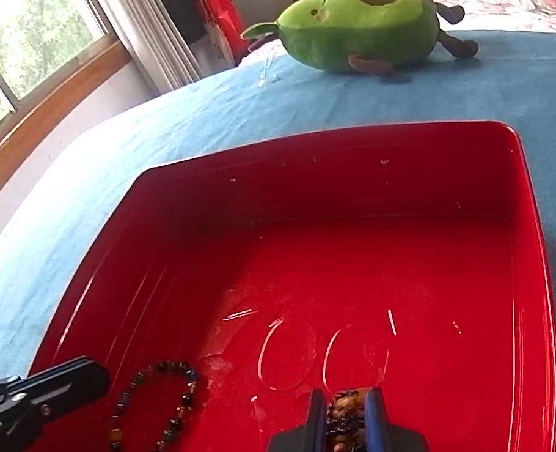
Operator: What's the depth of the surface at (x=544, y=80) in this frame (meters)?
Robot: 0.279m
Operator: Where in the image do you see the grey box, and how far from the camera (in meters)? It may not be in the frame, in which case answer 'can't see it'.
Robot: can't see it
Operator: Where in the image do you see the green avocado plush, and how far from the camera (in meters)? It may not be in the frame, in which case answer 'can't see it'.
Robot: (x=363, y=24), 0.344m
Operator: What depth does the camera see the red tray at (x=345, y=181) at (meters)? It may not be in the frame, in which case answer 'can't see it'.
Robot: 0.216m
